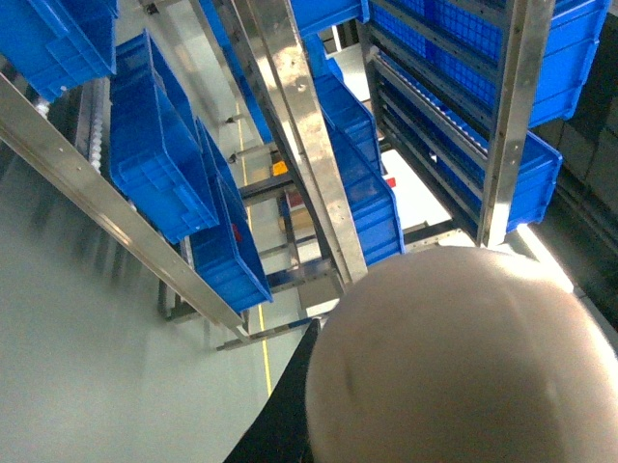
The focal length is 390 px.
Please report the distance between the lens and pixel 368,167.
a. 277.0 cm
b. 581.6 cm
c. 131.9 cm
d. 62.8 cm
c
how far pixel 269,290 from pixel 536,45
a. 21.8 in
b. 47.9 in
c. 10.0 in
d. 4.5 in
b
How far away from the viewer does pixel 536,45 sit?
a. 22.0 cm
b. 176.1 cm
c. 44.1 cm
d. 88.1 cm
d
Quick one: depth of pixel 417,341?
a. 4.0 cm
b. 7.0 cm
b
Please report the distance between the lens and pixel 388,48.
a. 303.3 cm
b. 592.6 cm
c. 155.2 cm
c
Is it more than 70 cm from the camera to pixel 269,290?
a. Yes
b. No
a
